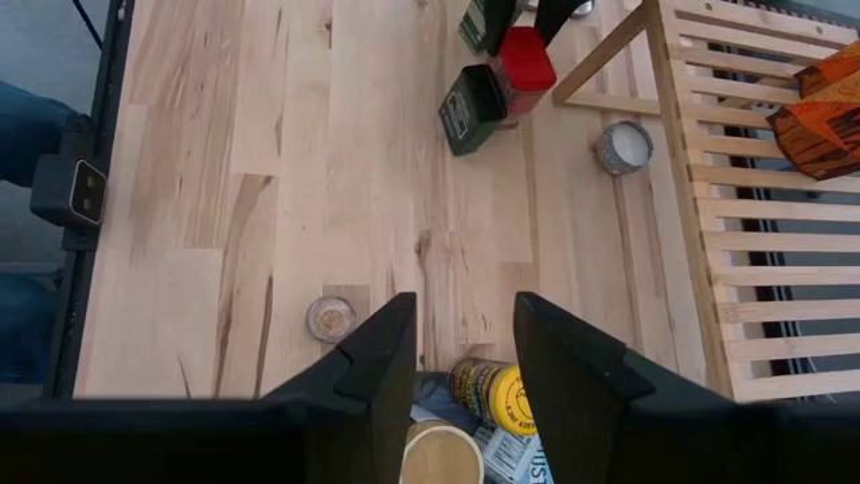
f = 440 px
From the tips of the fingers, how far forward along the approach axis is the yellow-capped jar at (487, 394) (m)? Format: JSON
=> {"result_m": 0.169}
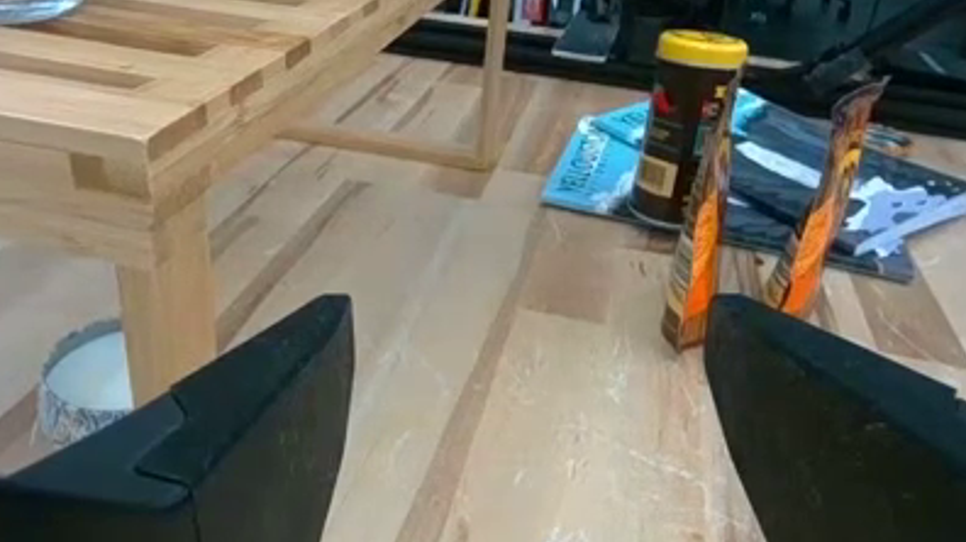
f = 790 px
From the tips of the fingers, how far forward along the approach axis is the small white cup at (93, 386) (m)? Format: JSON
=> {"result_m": 0.155}
